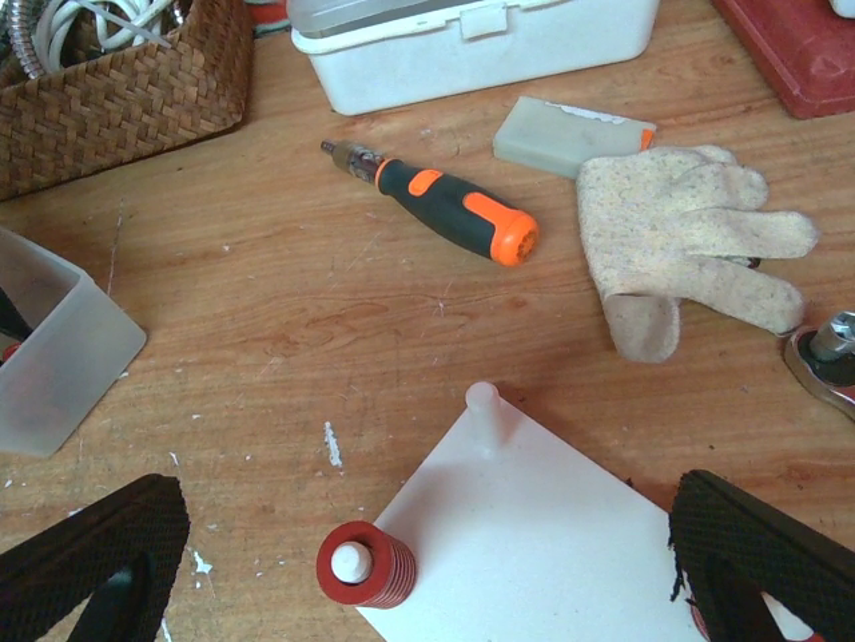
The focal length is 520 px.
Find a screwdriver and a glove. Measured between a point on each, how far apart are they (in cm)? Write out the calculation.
Screwdriver: at (468, 214), depth ≈ 30.6 cm
Glove: at (669, 220), depth ≈ 29.7 cm
Difference across the image ≈ 11.6 cm
Depth difference = 30.6 - 29.7 = 0.9 cm
Total distance = √(difference across the image² + depth difference²) = √(11.6² + 0.9²) = 11.6 cm
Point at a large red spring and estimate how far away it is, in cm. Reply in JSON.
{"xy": [366, 569], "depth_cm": 18.8}
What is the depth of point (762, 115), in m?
0.35
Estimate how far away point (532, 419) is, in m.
0.28
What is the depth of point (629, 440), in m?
0.26
